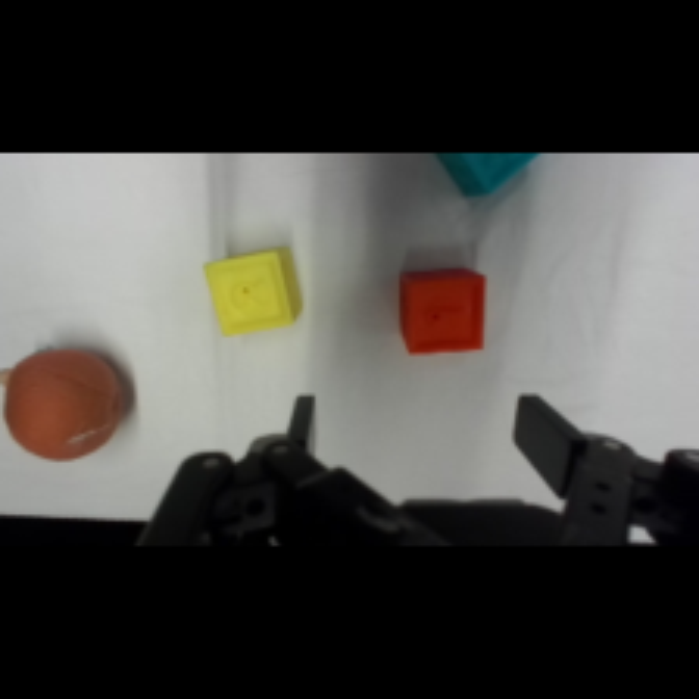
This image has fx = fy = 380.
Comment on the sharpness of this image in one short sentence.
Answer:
The image is somewhat soft and blurry.
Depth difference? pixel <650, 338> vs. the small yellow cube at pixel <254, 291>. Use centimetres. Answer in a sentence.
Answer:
The distance from the camera to pixel <650, 338> exceeds that to the small yellow cube at pixel <254, 291> by 5.1 centimetres.
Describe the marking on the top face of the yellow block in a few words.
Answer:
Raised square border with a small central dot
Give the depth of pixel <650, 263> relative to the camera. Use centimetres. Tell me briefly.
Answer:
Pixel <650, 263> has a depth from the camera of 31.3 centimetres.
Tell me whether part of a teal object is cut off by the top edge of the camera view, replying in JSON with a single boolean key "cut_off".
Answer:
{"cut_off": true}
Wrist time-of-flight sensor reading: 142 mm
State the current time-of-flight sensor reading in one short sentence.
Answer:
The wrist time-of-flight sensor reads 142 mm.
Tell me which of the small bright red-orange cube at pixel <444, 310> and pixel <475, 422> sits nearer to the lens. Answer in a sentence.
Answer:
Looking at the small bright red-orange cube at pixel <444, 310> and pixel <475, 422>, the camera sits closer to the small bright red-orange cube at pixel <444, 310>.
